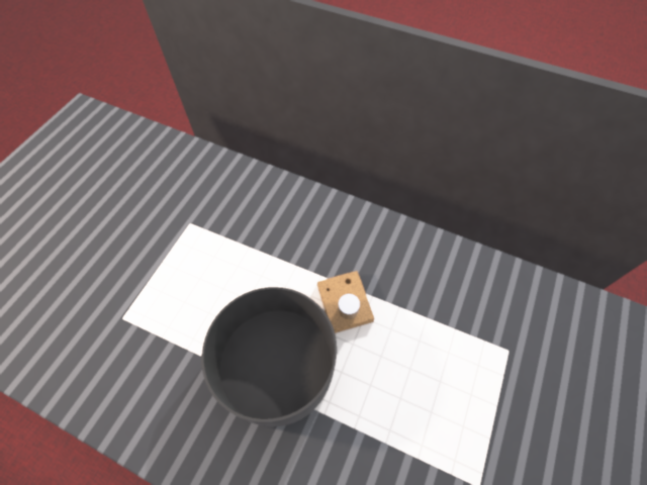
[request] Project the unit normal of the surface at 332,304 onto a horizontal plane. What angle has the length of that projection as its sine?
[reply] Around 0°.
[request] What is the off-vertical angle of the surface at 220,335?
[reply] Around 2°.
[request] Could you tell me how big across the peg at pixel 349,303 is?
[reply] Around 0.03 metres.
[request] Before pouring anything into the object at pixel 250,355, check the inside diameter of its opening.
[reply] Around 0.18 metres.
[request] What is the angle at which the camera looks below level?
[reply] Around 60°.
